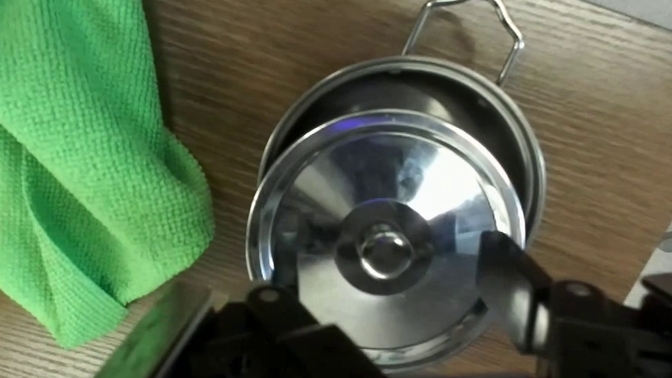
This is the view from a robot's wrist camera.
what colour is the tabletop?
brown, with a wood grain

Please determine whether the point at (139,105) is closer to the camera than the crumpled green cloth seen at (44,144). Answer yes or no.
No.

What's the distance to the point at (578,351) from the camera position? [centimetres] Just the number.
9.4

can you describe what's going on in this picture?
a shiny metal pot with a loosely placed lid sits on a wooden surface, with a bunched-up green cloth to its left. dark gripper fingers reach in from the bottom of the view, close to the lid.

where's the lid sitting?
it's resting crooked on top of the metal pot, leaving part of the opening uncovered.

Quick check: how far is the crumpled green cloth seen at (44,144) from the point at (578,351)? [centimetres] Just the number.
15.9

